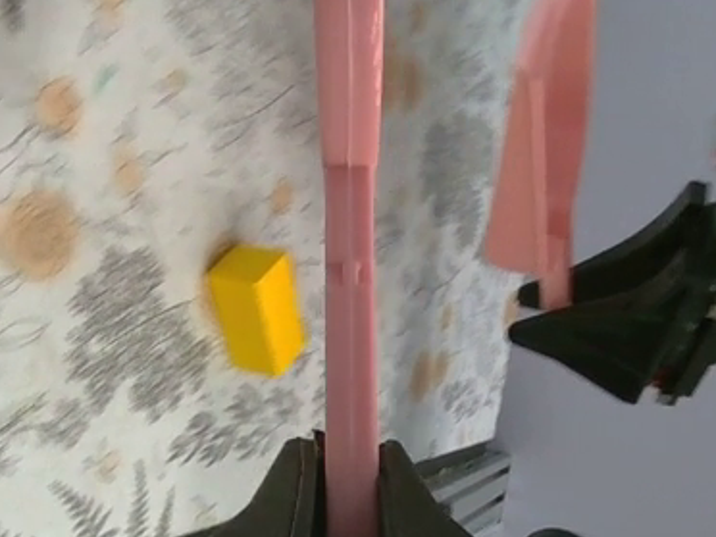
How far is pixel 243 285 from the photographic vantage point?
332 mm

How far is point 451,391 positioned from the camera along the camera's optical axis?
0.656m

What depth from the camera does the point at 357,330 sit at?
0.121m

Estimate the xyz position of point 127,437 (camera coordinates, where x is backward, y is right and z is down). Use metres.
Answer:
(-0.307, -0.086, 0.064)

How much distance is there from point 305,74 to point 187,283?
0.394ft

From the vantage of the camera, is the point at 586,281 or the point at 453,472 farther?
the point at 453,472

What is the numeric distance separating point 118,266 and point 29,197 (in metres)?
0.046

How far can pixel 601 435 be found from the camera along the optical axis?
834 mm

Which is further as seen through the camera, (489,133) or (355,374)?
(489,133)

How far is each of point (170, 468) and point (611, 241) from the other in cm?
61.7

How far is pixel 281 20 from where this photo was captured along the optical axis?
1.201 ft

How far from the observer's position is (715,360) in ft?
1.347

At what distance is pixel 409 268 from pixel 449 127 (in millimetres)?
103

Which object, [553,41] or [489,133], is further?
[489,133]

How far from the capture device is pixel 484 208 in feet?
2.173

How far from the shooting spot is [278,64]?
1.208 feet

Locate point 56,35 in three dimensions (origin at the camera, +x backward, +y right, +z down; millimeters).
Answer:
(-256, -91, -70)

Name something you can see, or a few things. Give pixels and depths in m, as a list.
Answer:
- brush handle [351, 156]: 0.122 m
